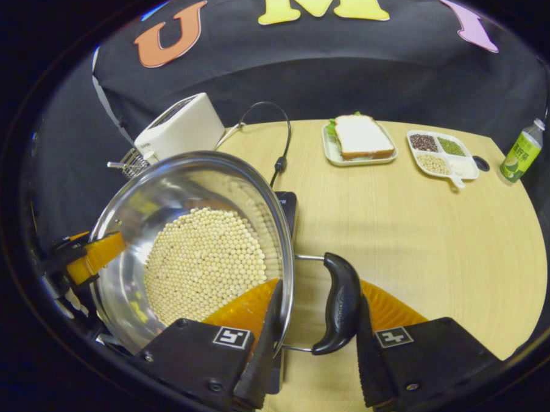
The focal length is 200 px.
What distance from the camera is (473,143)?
29.1 centimetres

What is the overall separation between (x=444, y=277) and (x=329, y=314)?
9.52 inches

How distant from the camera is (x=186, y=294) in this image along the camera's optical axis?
0.188 m

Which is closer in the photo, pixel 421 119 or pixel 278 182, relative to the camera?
pixel 278 182

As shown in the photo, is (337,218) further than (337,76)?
No

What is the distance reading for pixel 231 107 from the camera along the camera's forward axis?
57.4cm

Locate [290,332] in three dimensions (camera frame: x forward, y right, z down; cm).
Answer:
(21.8, 1.2, 19.7)

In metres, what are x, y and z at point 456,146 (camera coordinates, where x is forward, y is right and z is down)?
(0.292, 0.417, -0.165)

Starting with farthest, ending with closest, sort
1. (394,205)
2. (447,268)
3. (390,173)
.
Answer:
(390,173)
(394,205)
(447,268)

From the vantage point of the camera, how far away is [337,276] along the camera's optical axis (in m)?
0.112

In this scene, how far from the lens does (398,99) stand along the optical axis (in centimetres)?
42.6

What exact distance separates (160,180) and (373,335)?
0.272m

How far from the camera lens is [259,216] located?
0.191m

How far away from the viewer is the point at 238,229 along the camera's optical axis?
0.218m

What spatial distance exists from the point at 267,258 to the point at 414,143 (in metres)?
0.404

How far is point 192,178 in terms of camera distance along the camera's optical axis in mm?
222

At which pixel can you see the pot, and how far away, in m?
(195, 249), 0.219 m

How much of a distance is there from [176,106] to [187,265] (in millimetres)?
494
